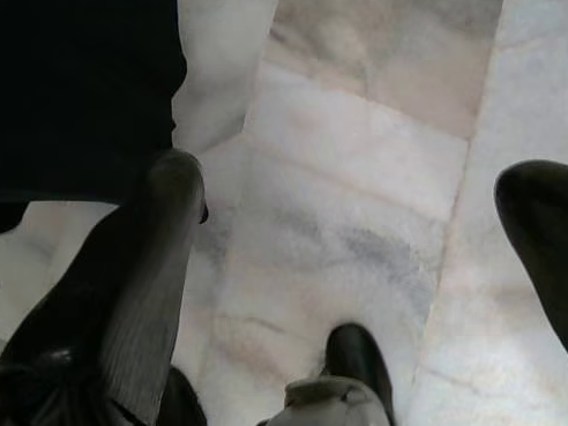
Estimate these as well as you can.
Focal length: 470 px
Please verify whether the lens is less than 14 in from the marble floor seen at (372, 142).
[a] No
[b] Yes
a
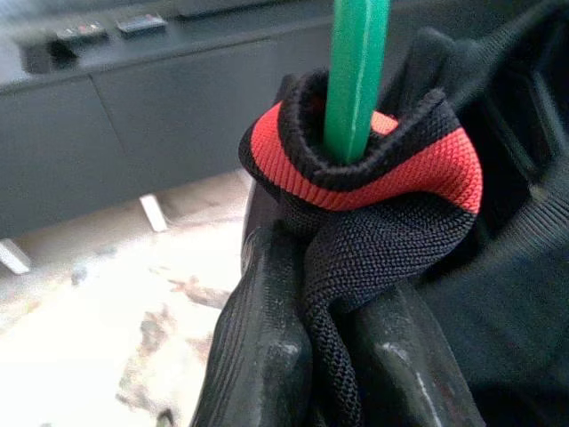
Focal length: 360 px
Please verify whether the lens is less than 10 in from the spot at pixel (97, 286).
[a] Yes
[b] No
b
